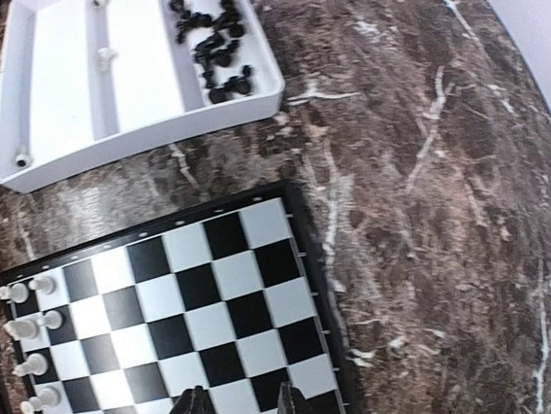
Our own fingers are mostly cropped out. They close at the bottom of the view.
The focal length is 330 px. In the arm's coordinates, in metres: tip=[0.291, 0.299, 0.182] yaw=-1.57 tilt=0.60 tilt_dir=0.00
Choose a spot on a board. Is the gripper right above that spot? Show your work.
Board: pixel (205, 295)
Where the gripper would land: (242, 333)
Offset right in the picture ≈ -0.028 m
Offset up in the picture ≈ 0.029 m
Picture right, in the arm's axes = (cos(yaw), sin(yaw)) = (cos(-1.57), sin(-1.57)) = (0.001, -1.000)
Picture up, in the arm's axes = (-sin(yaw), cos(yaw)) = (1.000, 0.001)
Move = offset right · picture right + offset up · picture up = -0.028 · (0.001, -1.000) + 0.029 · (1.000, 0.001) = (0.029, 0.028) m
New position = tip + move = (0.291, 0.299) + (0.029, 0.028) = (0.320, 0.327) m
Length of the move = √(0.029² + 0.028²) = 0.040 m
Lined up (within 0.02 m)? 0.040 ≥ 0.02, so no
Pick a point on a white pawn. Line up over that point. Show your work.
White pawn: pixel (37, 364)
Where the gripper would land: (242, 333)
Offset right in the picture ≈ -0.175 m
Offset up in the picture ≈ -0.036 m
Picture right, in the arm's axes = (cos(yaw), sin(yaw)) = (cos(-1.57), sin(-1.57)) = (0.001, -1.000)
Picture up, in the arm's axes = (-sin(yaw), cos(yaw)) = (1.000, 0.001)
Move = offset right · picture right + offset up · picture up = -0.175 · (0.001, -1.000) + (-0.036) · (1.000, 0.001) = (-0.036, 0.175) m
New position = tip + move = (0.291, 0.299) + (-0.036, 0.175) = (0.255, 0.474) m
Length of the move = √((-0.036)² + 0.175²) = 0.179 m
Already lined up (within 0.02 m)? 0.179 ≥ 0.02, so no
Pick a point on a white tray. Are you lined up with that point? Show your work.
White tray: pixel (78, 117)
Where the gripper would land: (242, 333)
Offset right in the picture ≈ -0.160 m
Offset up in the picture ≈ 0.196 m
Picture right, in the arm's axes = (cos(yaw), sin(yaw)) = (cos(-1.57), sin(-1.57)) = (0.001, -1.000)
Picture up, in the arm's axes = (-sin(yaw), cos(yaw)) = (1.000, 0.001)
Move = offset right · picture right + offset up · picture up = -0.160 · (0.001, -1.000) + 0.196 · (1.000, 0.001) = (0.196, 0.160) m
New position = tip + move = (0.291, 0.299) + (0.196, 0.160) = (0.487, 0.459) m
Length of the move = √(0.196² + 0.160²) = 0.253 m
Lined up (within 0.02 m)? 0.253 ≥ 0.02, so no
